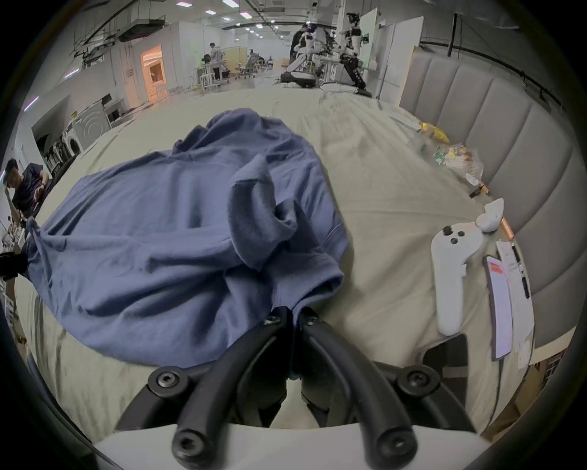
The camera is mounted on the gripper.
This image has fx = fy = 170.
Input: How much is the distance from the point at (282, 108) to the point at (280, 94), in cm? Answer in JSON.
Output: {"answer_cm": 20.8}
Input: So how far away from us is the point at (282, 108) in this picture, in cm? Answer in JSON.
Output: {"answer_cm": 38.3}
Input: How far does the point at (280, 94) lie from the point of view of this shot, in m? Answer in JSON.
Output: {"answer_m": 0.497}
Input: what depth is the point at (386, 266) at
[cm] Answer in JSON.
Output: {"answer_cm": 15.1}
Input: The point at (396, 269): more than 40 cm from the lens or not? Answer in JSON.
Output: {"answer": false}
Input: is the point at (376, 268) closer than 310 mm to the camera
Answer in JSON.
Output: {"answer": true}
